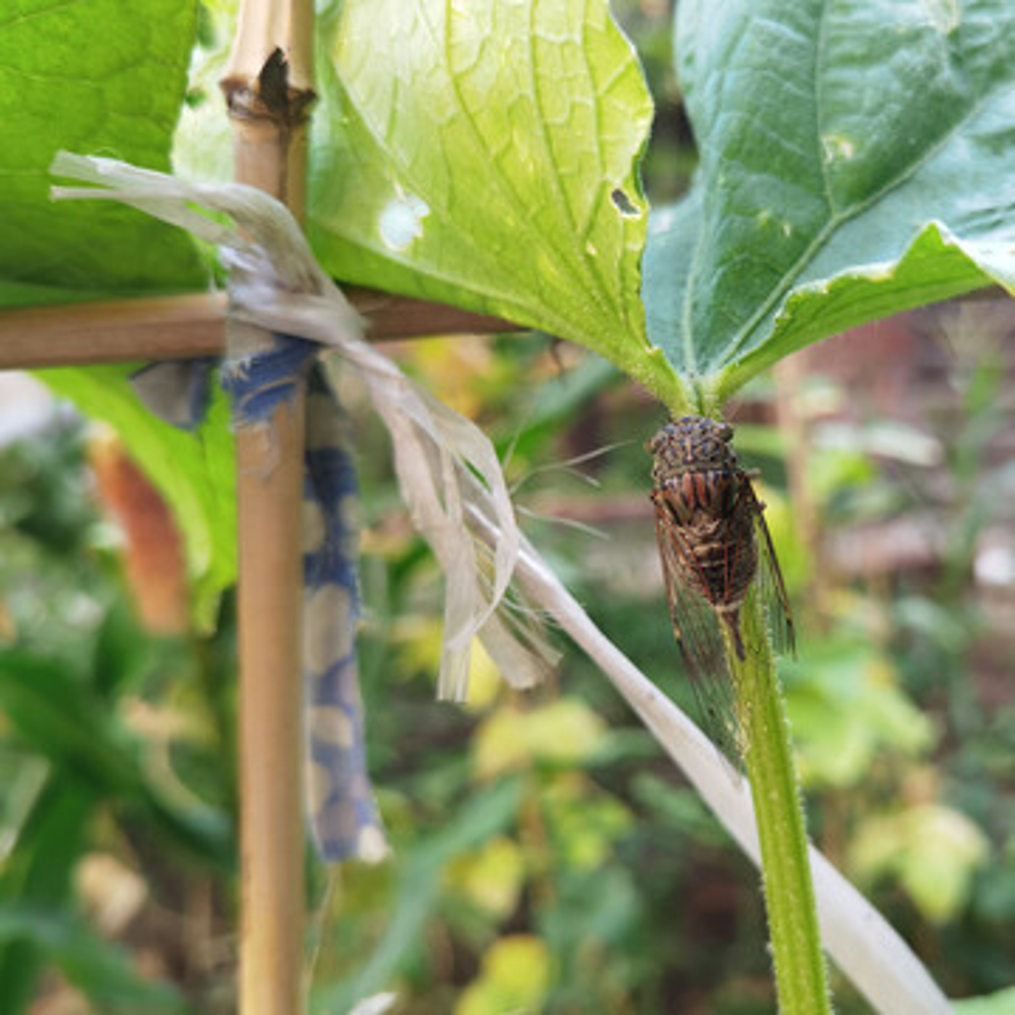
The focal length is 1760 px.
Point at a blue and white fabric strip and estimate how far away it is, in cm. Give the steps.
Pixel: (320, 573)
Edge pixels: (257, 353), (370, 861)
Apparent span = √((370 − 257)² + (861 − 353)²) = 520 px
True span ≈ 6.1 cm
Distance = focal length × true span / apparent span = 1760 × 6.1 / 520 = 20.6 cm
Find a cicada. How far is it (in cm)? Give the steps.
Pixel: (711, 562)
Edge pixels: (692, 415), (737, 759)
Apparent span = √((737 − 692)² + (759 − 415)²) = 347 px
True span ≈ 3.6 cm
Distance = focal length × true span / apparent span = 1760 × 3.6 / 347 = 18.3 cm
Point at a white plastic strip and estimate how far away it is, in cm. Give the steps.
Pixel: (401, 401)
Edge pixels: (69, 153), (542, 666)
Apparent span = √((542 − 69)² + (666 − 153)²) = 698 px
True span ≈ 7.5 cm
Distance = focal length × true span / apparent span = 1760 × 7.5 / 698 = 18.9 cm
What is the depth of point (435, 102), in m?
0.176
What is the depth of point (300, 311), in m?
0.188
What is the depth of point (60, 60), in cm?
18.0
